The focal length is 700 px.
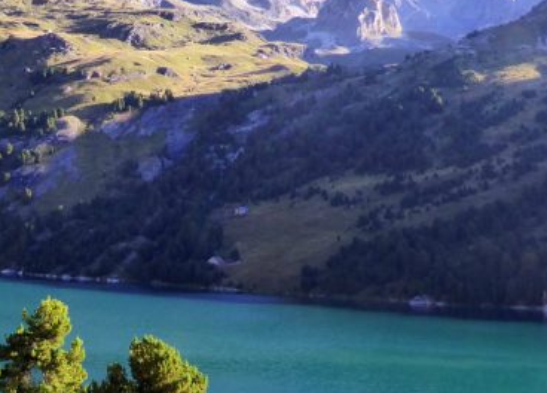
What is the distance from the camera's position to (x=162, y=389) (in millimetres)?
32620

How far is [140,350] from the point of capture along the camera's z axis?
108 feet

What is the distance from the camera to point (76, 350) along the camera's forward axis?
4437 cm

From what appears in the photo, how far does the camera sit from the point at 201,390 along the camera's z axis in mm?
34322

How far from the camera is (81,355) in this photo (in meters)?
45.1
